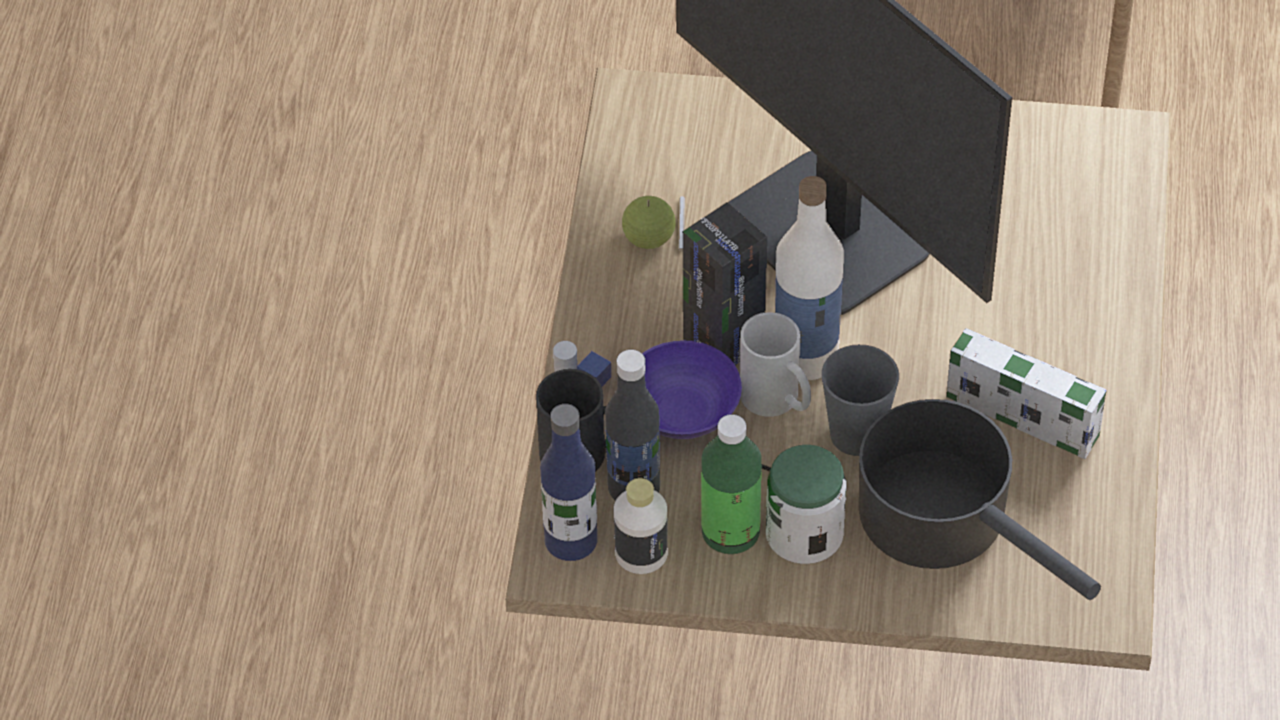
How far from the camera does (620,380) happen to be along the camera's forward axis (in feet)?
12.59

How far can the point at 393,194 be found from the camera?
5.46m

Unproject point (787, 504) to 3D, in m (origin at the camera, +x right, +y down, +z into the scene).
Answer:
(0.162, 0.159, 3.858)

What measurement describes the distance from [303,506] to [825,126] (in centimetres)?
132.1

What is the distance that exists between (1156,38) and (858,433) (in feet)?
6.08

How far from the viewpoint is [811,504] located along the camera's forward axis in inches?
151.37

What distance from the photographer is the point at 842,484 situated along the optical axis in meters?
3.87

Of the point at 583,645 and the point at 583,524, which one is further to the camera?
the point at 583,645

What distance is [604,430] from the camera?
3999mm

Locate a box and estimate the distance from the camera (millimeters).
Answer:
(722,279), 3963 millimeters

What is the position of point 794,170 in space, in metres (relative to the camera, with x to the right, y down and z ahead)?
(0.189, -0.231, 4.283)

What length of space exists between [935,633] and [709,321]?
18.10 inches

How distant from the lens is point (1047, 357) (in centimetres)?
411.1

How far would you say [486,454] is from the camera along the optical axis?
514.2 centimetres

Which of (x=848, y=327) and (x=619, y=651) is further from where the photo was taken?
(x=619, y=651)

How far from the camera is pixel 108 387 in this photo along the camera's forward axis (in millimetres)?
5228

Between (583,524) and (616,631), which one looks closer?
(583,524)

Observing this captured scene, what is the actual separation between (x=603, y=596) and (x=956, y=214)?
583 millimetres
